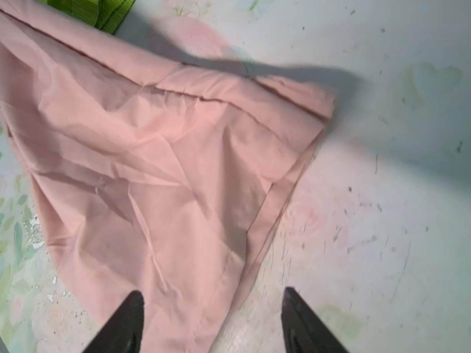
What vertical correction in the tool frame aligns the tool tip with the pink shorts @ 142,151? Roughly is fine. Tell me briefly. Go 3 cm down.
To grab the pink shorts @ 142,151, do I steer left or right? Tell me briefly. The pink shorts @ 142,151 lie to the gripper's left.
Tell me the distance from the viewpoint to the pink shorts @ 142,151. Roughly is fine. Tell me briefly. The pink shorts @ 142,151 sit 29 cm from the camera.
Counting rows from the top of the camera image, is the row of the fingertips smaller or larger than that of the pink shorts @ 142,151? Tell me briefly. The row number is larger for the fingertips.
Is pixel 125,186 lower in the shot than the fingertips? No.
